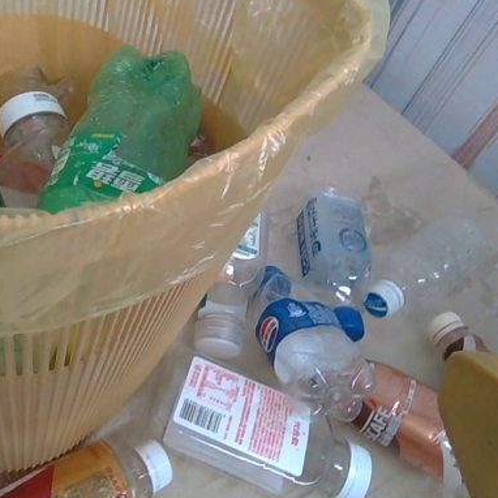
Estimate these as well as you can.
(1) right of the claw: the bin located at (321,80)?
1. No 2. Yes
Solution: 2
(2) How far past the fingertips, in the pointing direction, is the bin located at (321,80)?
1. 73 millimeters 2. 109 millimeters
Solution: 2
